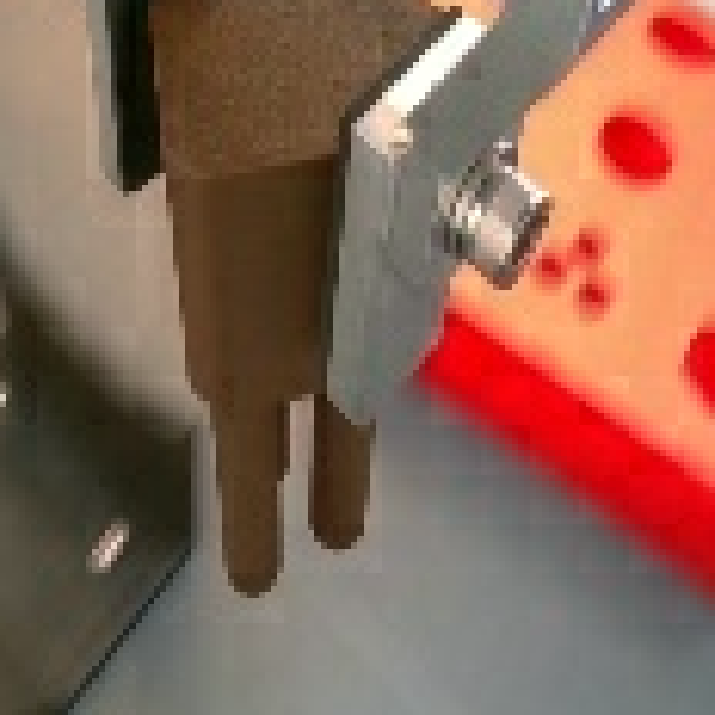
Of point x=644, y=644 and point x=563, y=27, the lower depth value goes to point x=563, y=27.
Of point x=570, y=687 and point x=107, y=218, the lower depth value goes to point x=570, y=687.
Of point x=212, y=637 and point x=366, y=212, the lower depth value goes to point x=366, y=212.
From the viewpoint of this photo, point x=576, y=600 is 0.42 m away.
A string stretched from point x=570, y=687 to point x=366, y=212 would measure 0.32 m.
Point x=563, y=27 and point x=107, y=218 are 0.41 m apart.
